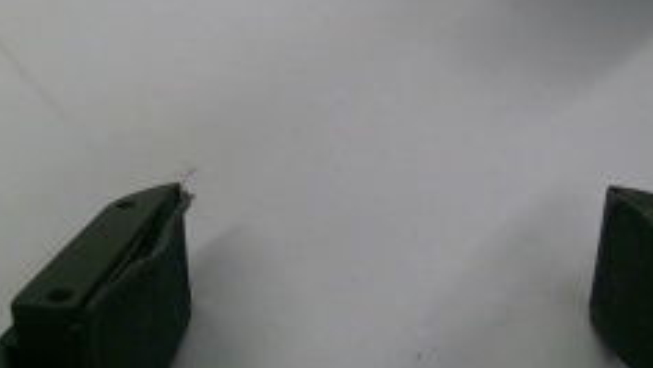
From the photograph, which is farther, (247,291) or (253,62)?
(253,62)

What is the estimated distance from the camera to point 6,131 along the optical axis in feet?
0.469

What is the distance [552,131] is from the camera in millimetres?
146

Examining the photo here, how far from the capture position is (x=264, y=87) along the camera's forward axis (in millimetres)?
151

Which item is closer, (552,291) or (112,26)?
(552,291)

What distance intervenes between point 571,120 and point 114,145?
111 millimetres

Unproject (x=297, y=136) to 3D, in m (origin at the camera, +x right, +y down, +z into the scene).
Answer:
(-0.007, -0.011, 0.145)

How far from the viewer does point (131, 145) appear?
142 millimetres

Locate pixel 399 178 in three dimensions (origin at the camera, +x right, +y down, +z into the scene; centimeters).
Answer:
(1.7, -0.1, 14.0)

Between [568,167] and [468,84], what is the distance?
0.032m

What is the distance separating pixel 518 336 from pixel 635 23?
0.096m

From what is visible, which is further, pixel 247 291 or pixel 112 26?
pixel 112 26

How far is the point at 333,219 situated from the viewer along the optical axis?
0.135 m

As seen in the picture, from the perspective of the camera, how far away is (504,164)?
142 millimetres

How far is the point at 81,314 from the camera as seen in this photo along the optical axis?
2.59 inches

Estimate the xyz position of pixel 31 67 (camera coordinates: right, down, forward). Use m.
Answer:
(-0.074, -0.029, 0.151)

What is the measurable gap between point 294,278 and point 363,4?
0.262 ft

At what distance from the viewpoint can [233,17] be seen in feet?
0.527

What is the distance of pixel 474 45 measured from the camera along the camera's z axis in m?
0.158

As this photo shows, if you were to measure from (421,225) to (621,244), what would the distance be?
0.158ft
